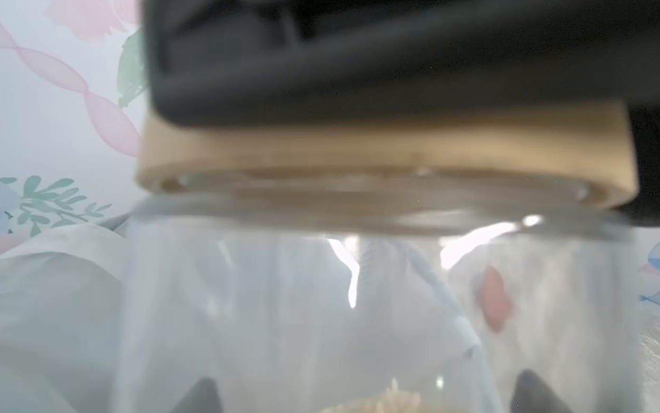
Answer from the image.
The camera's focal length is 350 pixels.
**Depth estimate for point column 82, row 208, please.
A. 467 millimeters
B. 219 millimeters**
A

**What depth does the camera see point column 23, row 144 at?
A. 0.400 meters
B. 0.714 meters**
A

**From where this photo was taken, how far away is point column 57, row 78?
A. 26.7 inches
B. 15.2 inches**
B

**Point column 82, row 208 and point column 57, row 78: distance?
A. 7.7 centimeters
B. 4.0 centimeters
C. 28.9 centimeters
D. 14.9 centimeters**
D

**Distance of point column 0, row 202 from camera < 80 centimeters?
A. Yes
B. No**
A

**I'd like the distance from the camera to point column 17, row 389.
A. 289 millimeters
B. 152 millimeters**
B

